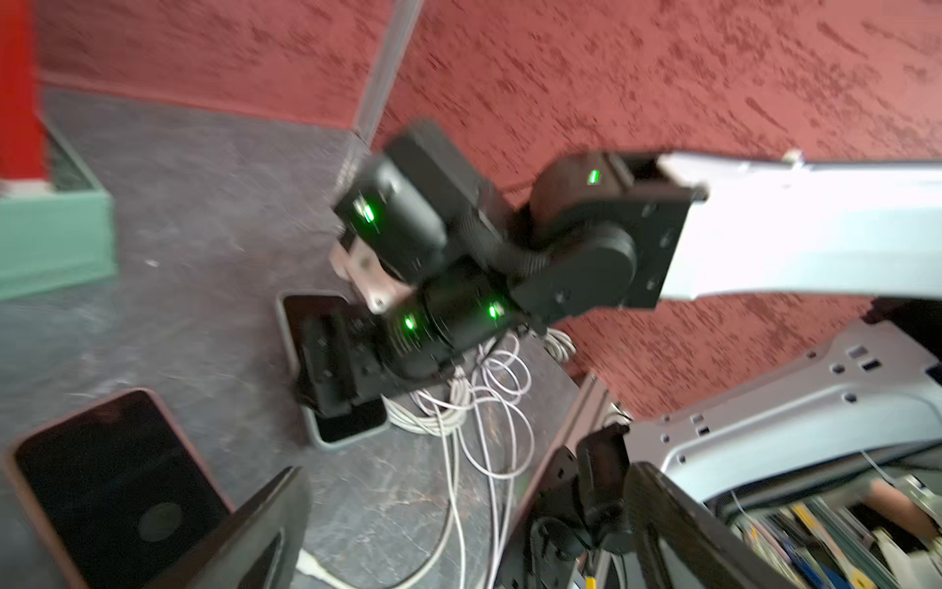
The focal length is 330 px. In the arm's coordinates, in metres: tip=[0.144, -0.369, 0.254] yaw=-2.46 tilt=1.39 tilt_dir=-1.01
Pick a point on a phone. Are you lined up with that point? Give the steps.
Phone: at (346, 428)
Going straight down, the gripper lands: below the picture
Gap right in the picture ≈ 0.001 m
Gap up in the picture ≈ 0.111 m
Picture right, in the arm's axes = (cos(yaw), sin(yaw)) = (cos(-2.46), sin(-2.46)) = (-0.777, -0.630)
Picture up, in the arm's axes = (-sin(yaw), cos(yaw)) = (0.630, -0.777)
Move = gap right × picture right + gap up × picture up = 0.001 × (-0.777, -0.630) + 0.111 × (0.630, -0.777) = (0.069, -0.087) m
New position = tip + move = (0.144, -0.369) + (0.069, -0.087) = (0.213, -0.456) m
Distance to move = √(0.069² + (-0.087)²) = 0.111 m
Lined up (within 0.02 m)? 0.111 ≥ 0.02, so no
